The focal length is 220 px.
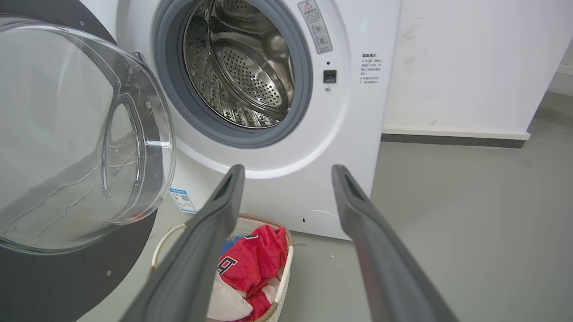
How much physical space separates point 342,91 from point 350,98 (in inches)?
0.91

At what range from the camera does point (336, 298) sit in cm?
53.2

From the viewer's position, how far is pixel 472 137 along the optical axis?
0.91m

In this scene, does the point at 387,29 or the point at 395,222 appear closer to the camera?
the point at 387,29

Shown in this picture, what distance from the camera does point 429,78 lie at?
0.84m

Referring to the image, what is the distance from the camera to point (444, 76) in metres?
0.82

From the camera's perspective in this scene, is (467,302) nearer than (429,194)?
Yes

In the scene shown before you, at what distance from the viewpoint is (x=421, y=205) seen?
0.72 m

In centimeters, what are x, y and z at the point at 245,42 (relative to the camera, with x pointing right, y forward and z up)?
(-12.7, 75.2, 39.5)

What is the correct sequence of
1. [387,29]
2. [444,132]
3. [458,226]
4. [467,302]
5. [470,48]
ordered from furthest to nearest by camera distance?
[444,132], [470,48], [458,226], [467,302], [387,29]

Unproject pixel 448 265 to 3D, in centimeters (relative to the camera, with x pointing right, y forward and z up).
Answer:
(43.0, 55.9, -27.8)

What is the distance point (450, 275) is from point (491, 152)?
64.7 cm

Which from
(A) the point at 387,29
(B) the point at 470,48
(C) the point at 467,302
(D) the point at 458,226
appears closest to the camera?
(A) the point at 387,29

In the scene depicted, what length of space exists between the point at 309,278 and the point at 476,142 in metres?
0.92

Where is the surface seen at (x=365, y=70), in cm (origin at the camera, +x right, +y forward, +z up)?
(12.9, 34.7, 13.9)

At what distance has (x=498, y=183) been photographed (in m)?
0.75

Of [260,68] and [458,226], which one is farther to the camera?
[260,68]

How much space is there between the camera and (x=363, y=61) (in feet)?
1.12

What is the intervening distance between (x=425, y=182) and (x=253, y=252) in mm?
674

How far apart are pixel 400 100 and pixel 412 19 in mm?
294

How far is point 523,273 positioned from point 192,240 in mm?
811

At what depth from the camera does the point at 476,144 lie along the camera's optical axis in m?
0.93

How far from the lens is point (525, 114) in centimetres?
81.9
